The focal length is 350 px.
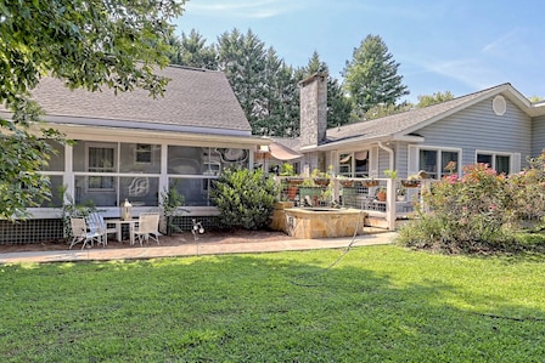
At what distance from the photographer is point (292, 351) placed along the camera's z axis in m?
2.81

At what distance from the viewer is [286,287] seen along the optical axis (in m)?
4.62

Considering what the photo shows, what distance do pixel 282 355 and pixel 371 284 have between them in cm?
235

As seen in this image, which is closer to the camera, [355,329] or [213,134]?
[355,329]

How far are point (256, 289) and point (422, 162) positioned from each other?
35.0 feet

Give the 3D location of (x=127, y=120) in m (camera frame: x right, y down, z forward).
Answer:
(-4.37, -1.82, 10.62)

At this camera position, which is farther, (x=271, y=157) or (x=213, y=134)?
(x=271, y=157)

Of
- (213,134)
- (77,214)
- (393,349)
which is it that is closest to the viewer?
(393,349)

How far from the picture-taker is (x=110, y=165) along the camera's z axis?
34.2 feet

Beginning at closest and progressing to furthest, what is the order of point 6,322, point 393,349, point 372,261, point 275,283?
point 393,349, point 6,322, point 275,283, point 372,261

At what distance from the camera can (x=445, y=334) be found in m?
3.16

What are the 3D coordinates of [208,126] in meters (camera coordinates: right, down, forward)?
(-2.05, -1.74, 11.33)

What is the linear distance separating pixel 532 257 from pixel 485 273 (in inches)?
69.4

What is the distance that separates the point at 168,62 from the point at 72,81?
1558mm

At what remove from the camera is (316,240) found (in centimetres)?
855

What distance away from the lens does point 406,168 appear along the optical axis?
12840 millimetres

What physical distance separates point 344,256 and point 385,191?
5020mm

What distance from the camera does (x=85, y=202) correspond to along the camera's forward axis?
9473mm

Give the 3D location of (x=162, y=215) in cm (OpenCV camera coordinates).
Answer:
(-310, 96, 993)

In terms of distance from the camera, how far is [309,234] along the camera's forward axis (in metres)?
8.90

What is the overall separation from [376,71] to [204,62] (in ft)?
61.3

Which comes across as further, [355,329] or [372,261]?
[372,261]

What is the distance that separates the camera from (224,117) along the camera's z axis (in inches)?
477
